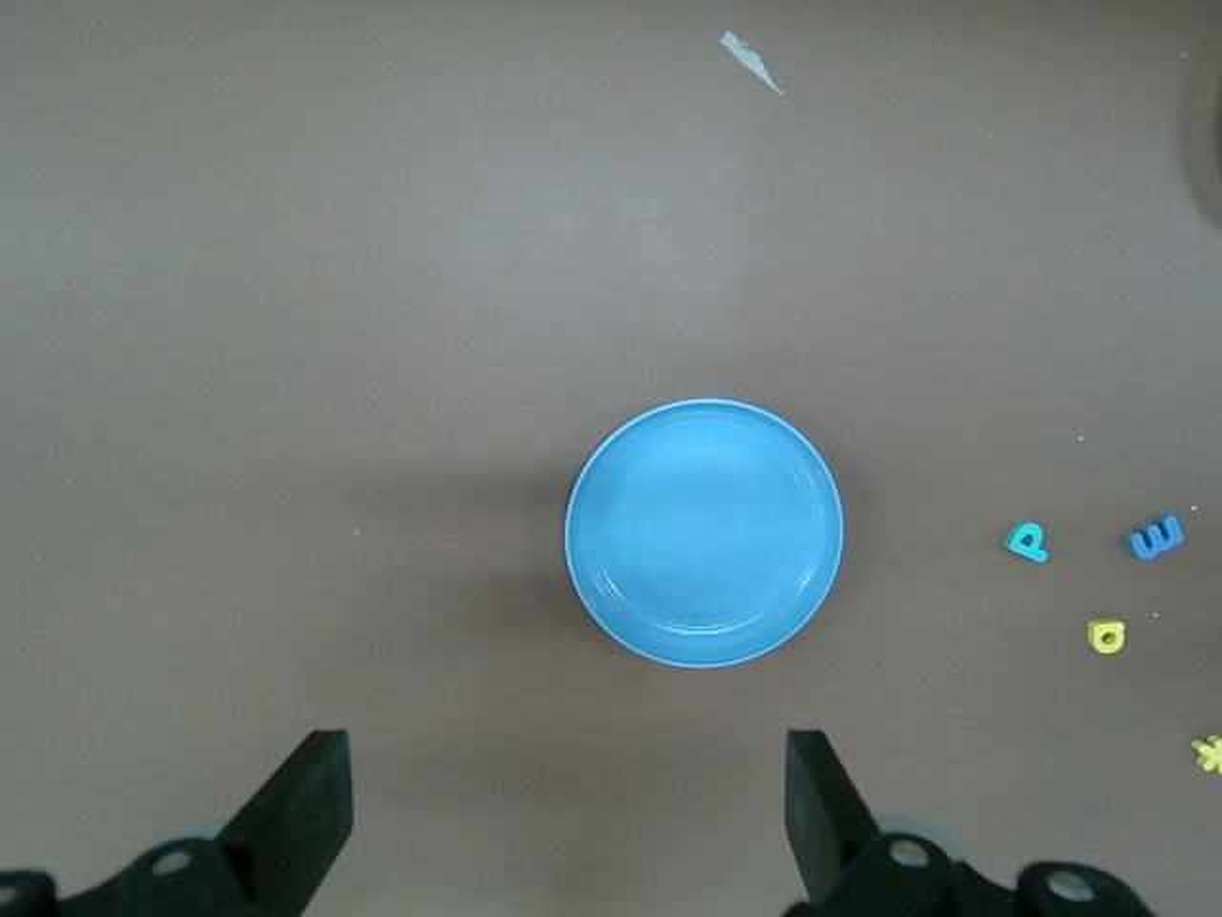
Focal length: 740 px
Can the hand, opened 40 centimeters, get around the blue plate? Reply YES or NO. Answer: YES
